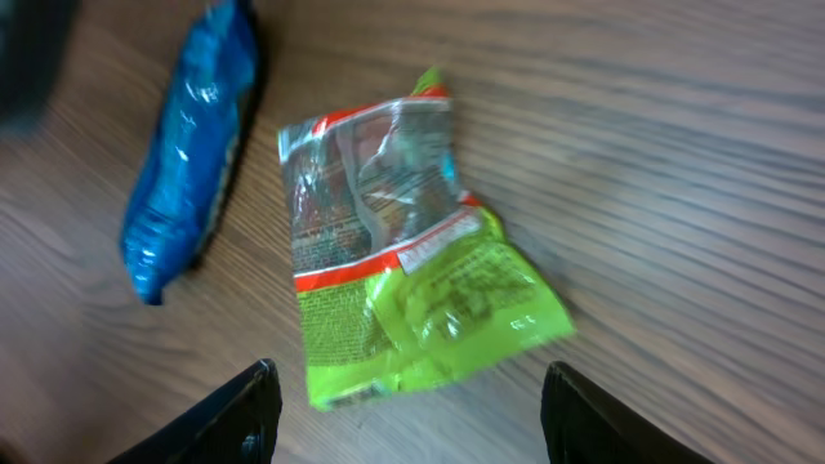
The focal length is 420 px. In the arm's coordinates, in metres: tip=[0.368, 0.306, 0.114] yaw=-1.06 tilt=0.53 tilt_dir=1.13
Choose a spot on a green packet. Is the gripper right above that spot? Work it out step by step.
Green packet: at (428, 302)
Going straight down, the gripper lands at: (483, 304)
Offset right in the image: about -0.024 m
Offset up in the image: about 0.001 m
Image right, in the arm's axes = (cos(yaw), sin(yaw)) = (cos(-1.06), sin(-1.06)) = (0.489, -0.872)
Image up, in the arm's axes = (-sin(yaw), cos(yaw)) = (0.872, 0.489)
Move = offset right * image right + offset up * image up = -0.024 * (0.489, -0.872) + 0.001 * (0.872, 0.489) = (-0.011, 0.021) m
New position = tip + move = (0.368, 0.306) + (-0.011, 0.021) = (0.357, 0.327) m
Distance to move = sqrt((-0.011)^2 + 0.021^2) = 0.024 m
Lined up (within 0.02 m)? 0.024 >= 0.02, so no
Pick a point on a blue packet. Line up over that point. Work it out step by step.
Blue packet: at (173, 210)
Going straight down, the gripper lands at: (483, 304)
Offset right in the image: about -0.180 m
Offset up in the image: about 0.043 m
Image right, in the arm's axes = (cos(yaw), sin(yaw)) = (cos(-1.06), sin(-1.06)) = (0.489, -0.872)
Image up, in the arm's axes = (-sin(yaw), cos(yaw)) = (0.872, 0.489)
Move = offset right * image right + offset up * image up = -0.180 * (0.489, -0.872) + 0.043 * (0.872, 0.489) = (-0.051, 0.178) m
New position = tip + move = (0.368, 0.306) + (-0.051, 0.178) = (0.317, 0.484) m
Distance to move = sqrt((-0.051)^2 + 0.178^2) = 0.185 m
Lined up to begin with (within 0.02 m)? 0.185 >= 0.02, so no
